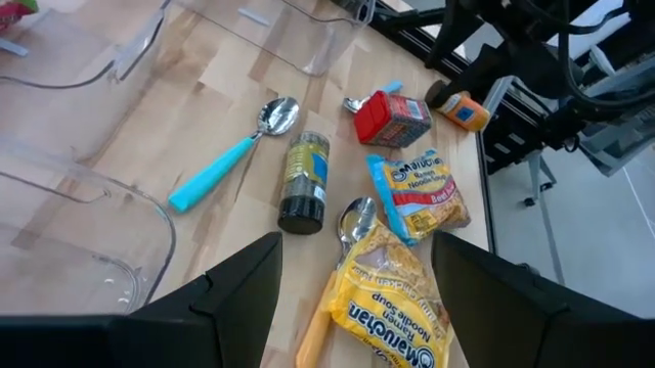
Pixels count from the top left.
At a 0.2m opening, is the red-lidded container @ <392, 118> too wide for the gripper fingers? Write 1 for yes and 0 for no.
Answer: 0
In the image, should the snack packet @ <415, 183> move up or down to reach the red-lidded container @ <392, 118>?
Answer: up
